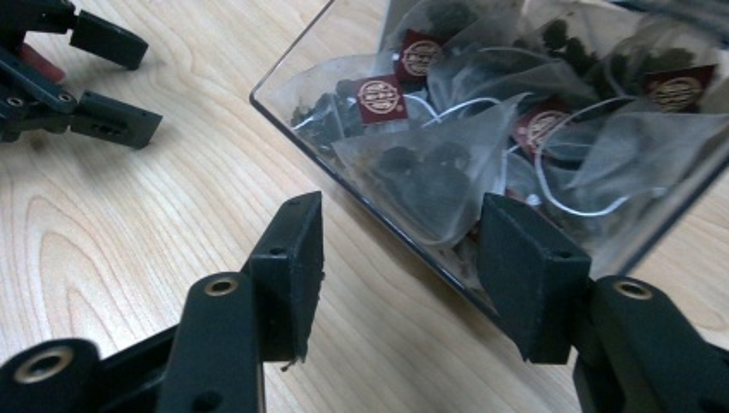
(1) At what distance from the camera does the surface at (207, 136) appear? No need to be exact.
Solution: ~0.23 metres
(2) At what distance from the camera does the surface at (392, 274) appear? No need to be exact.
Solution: ~0.18 metres
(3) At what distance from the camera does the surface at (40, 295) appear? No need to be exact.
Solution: ~0.17 metres
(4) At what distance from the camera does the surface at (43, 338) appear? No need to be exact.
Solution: ~0.16 metres
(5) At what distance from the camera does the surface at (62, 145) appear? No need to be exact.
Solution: ~0.23 metres
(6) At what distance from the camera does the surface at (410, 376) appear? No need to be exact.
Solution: ~0.16 metres
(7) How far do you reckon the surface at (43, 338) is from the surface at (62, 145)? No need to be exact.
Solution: ~0.12 metres
